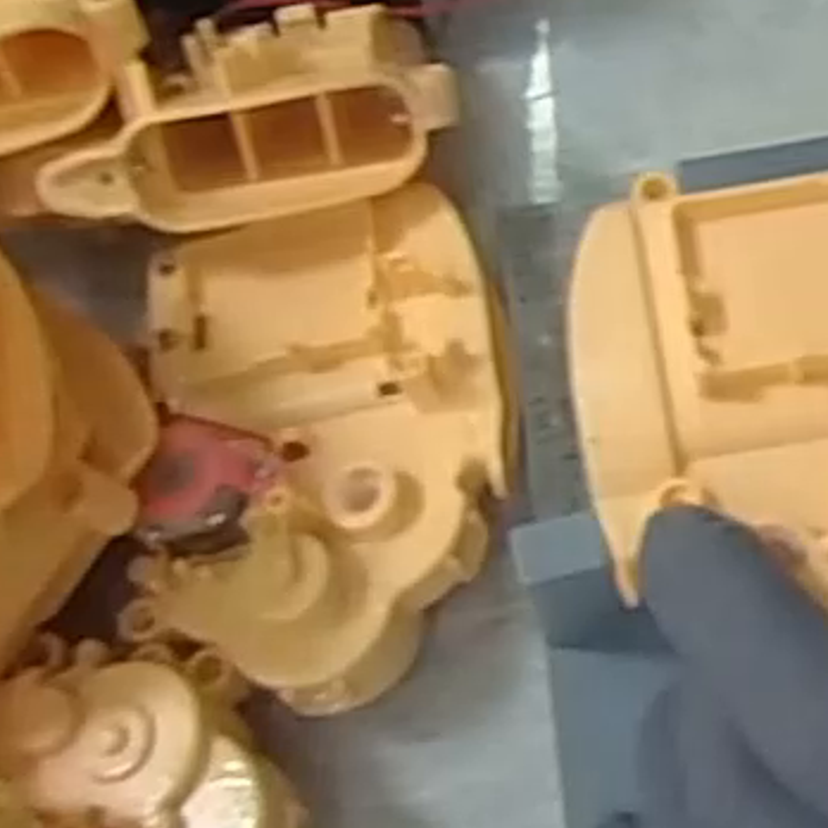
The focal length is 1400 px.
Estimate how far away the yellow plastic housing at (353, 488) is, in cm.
25.9
